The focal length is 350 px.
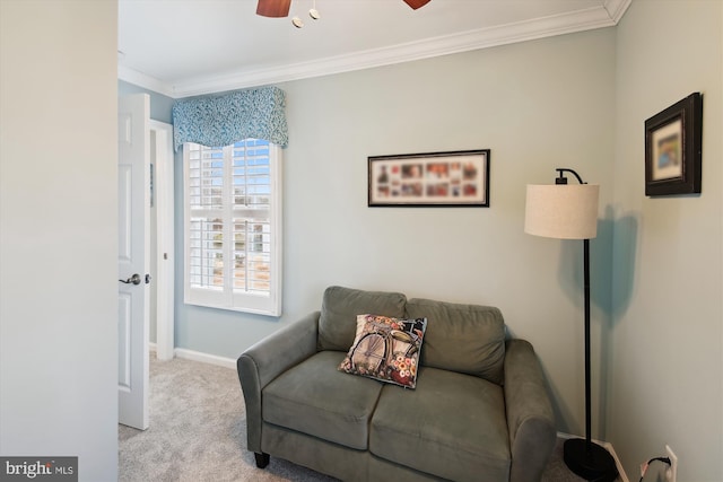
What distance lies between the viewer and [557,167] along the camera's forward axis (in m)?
2.20

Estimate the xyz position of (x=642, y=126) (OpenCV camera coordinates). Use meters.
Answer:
(1.37, -0.56, 1.73)

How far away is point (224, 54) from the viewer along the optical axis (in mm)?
2711

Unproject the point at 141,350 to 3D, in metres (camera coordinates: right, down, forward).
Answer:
(-1.45, 0.72, 2.33)

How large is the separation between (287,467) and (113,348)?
3.70 ft

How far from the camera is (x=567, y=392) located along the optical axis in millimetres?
2244

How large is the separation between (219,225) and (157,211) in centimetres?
64

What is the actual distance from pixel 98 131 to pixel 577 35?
2629 mm

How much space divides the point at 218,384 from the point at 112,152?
207 centimetres

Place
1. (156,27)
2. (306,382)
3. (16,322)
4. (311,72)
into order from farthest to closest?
(311,72) → (156,27) → (306,382) → (16,322)

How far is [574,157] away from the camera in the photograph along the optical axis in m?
2.17

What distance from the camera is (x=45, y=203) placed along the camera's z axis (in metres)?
1.35

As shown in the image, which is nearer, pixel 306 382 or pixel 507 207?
pixel 306 382

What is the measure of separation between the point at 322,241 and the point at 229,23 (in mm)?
1605

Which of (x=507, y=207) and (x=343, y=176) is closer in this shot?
(x=507, y=207)

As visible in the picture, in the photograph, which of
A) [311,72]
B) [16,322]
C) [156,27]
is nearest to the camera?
[16,322]

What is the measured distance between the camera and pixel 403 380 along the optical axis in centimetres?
194

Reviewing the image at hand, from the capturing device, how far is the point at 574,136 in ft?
7.11

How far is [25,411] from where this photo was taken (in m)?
1.31

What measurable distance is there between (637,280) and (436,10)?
1.85 metres

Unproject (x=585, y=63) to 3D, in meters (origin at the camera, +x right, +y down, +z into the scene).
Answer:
(1.35, -1.07, 2.12)

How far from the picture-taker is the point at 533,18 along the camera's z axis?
2.15m
